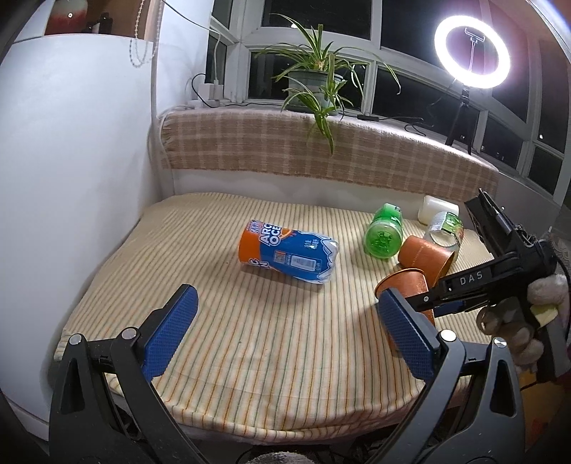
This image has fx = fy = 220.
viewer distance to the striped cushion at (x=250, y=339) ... 22 centimeters
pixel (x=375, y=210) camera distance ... 51 centimeters
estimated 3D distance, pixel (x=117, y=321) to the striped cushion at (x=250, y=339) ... 17 centimeters
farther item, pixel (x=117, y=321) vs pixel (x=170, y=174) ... Pixel (x=170, y=174)
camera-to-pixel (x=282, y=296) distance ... 27 centimeters
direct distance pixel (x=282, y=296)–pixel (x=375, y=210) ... 35 centimeters
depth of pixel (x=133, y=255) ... 29 centimeters
